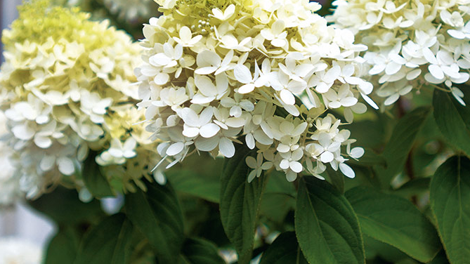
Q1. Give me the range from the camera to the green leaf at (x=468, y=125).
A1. around 0.560 m

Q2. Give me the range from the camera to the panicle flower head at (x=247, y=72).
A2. around 0.488 m

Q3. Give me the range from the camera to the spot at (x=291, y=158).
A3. around 0.502 m

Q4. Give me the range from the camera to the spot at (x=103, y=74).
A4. around 0.601 m

